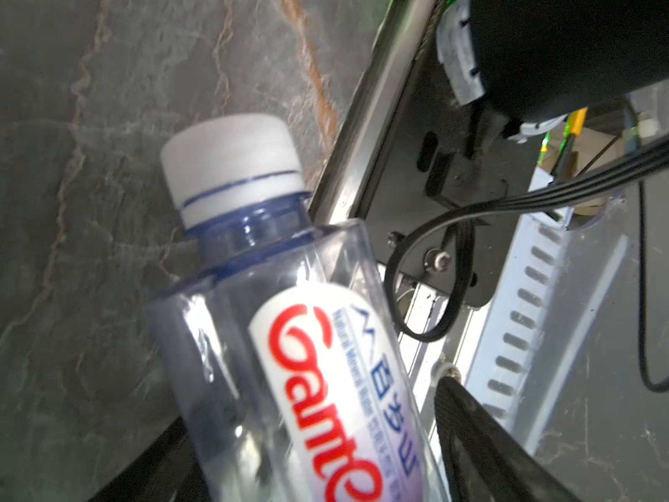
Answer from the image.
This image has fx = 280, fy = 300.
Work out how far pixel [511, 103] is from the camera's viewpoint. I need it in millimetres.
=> 106 millimetres or so.
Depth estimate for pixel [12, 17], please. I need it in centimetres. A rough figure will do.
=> Close to 8 centimetres.
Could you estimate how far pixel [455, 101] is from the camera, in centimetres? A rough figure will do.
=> The depth is 11 centimetres.
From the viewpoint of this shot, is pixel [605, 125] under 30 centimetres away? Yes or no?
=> yes
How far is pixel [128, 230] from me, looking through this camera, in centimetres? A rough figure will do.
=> About 9 centimetres from the camera.
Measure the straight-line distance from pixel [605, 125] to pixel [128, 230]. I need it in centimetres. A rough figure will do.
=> About 24 centimetres apart.
